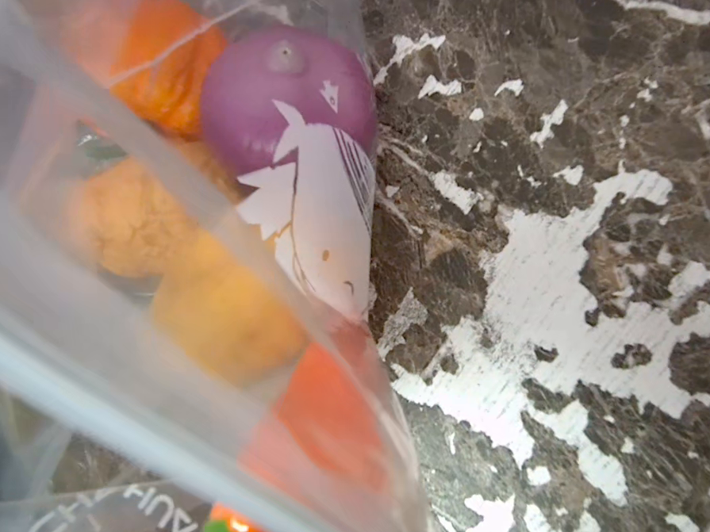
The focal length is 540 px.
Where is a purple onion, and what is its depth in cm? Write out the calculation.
Position in the image: (289, 66)
Edges: (201, 109), (371, 84)
Size in pixels = √((371 - 201)² + (109 - 84)²) = 172 px
Physical size ≈ 7.1 cm
Distance = focal length × physical size / size in pixels = 540 × 7.1 / 172 = 22.3 cm
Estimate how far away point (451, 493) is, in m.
0.227
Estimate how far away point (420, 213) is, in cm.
24.8
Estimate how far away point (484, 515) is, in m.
0.222
